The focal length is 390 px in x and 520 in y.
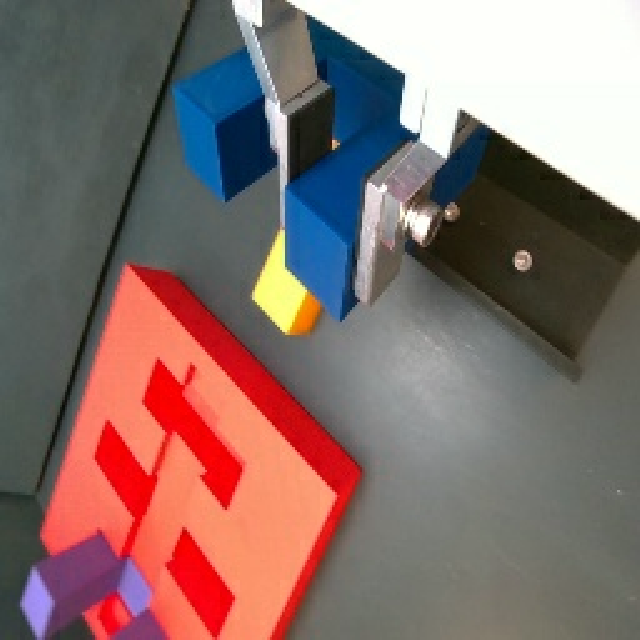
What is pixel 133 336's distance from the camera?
32.9 cm

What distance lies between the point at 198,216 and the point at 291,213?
0.244 metres

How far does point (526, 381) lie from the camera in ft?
0.816

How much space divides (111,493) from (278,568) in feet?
0.560

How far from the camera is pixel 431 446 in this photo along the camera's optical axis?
0.274 meters

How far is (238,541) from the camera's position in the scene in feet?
0.918

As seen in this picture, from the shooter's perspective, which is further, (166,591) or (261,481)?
(166,591)

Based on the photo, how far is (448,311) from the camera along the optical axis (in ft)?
0.886

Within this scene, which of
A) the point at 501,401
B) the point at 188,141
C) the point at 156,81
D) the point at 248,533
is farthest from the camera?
the point at 156,81

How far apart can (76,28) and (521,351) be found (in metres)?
0.419

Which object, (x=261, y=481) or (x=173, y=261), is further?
(x=173, y=261)

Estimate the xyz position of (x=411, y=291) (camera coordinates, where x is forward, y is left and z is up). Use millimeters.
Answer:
(282, -71, 17)

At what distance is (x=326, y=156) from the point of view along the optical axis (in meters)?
0.158

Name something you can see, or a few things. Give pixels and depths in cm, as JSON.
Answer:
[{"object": "fixture", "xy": [546, 246], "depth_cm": 23.9}]

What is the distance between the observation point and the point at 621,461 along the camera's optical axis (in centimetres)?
22.7

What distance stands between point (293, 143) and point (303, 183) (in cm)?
1.1

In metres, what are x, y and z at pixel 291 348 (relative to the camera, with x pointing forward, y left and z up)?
(0.324, 0.017, -0.016)

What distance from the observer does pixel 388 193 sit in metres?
0.114
